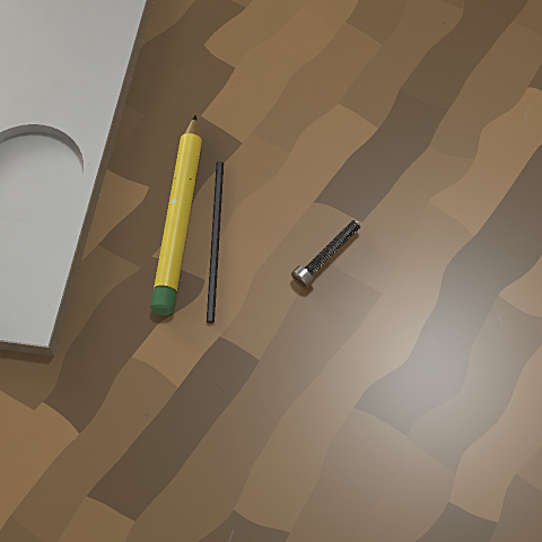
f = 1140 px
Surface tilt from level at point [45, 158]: 0 degrees
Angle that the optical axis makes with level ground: 63 degrees
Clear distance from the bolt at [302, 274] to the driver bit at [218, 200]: 0.031 meters
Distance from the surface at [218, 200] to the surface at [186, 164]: 0.021 meters
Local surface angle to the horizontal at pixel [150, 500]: 0 degrees
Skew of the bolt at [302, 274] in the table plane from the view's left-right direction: 47 degrees
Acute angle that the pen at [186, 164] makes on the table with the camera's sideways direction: 84 degrees
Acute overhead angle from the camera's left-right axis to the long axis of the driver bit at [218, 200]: 88 degrees
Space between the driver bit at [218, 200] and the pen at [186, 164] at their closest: 0.008 meters
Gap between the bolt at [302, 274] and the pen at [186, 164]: 0.046 meters
